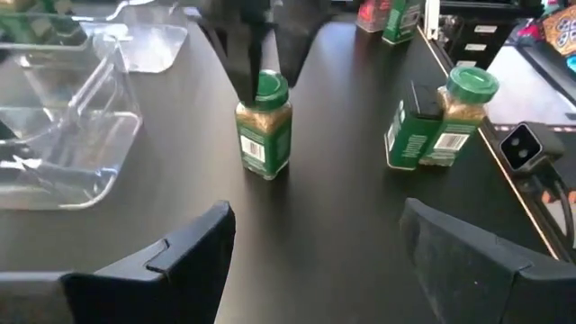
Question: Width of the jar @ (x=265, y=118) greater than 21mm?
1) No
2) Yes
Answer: 2)

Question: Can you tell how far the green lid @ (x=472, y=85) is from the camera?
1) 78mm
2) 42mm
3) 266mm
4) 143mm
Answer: 3)

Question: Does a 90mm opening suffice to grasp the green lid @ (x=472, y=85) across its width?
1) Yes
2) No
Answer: 1)

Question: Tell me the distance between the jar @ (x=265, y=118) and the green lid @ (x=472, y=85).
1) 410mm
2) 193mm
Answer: 2)

